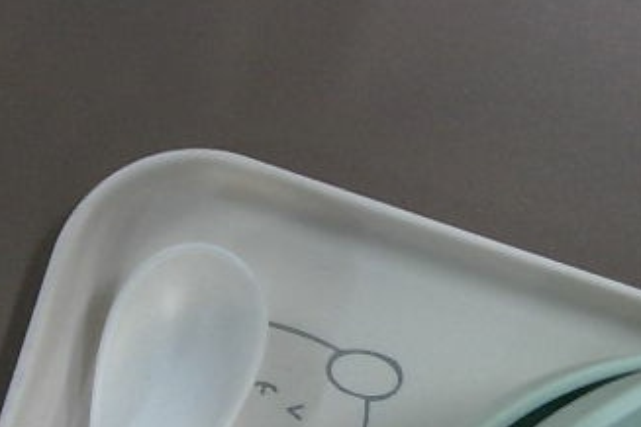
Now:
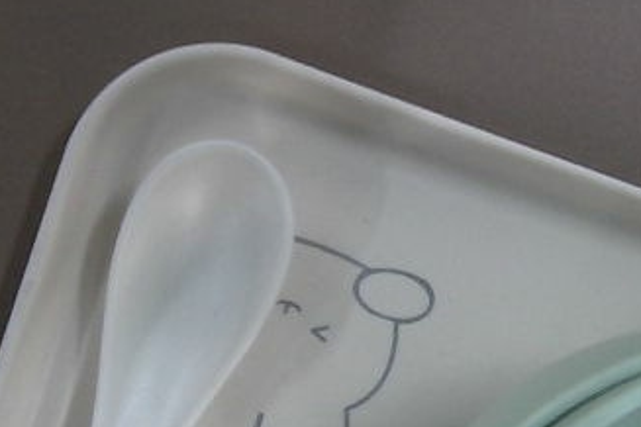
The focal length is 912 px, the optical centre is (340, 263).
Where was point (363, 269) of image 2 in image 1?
[335, 351]
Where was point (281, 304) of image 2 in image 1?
[258, 386]
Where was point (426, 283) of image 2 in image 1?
[395, 362]
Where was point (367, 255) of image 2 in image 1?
[338, 338]
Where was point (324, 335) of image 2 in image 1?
[299, 414]
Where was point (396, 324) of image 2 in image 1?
[367, 401]
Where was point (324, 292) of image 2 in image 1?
[298, 374]
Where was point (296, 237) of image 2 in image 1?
[271, 324]
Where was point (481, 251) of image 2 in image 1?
[443, 331]
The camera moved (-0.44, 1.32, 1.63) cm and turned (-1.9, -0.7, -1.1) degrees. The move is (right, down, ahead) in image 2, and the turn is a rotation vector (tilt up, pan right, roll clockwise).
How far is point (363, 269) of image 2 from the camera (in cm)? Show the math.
Same point in image 1: (335, 351)
Lens distortion: small
With the camera's turn undone = (335, 351) rotated by (1.9, 0.7, 1.1) degrees = (345, 321)
Shift in y = 321 - 269 = 52 px
Pixels from centre = 321 - 263 = 58 px
Depth = (focal length * move down - pixels from centre * move ahead) / shift = (912 * 1.32 - 58 * 1.63) / 52 = (1203.84 - 94.54) / 52 = 1109.3 / 52 = 21.3 cm
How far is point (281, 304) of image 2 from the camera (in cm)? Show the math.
Same point in image 1: (258, 386)
Lens distortion: small
With the camera's turn undone = (258, 386) rotated by (1.9, 0.7, 1.1) degrees = (267, 354)
Shift in y = 354 - 304 = 50 px
Pixels from centre = 354 - 263 = 91 px
Depth = (focal length * move down - pixels from centre * move ahead) / shift = (912 * 1.32 - 91 * 1.63) / 50 = (1203.84 - 148.33) / 50 = 1055.51 / 50 = 21.1 cm
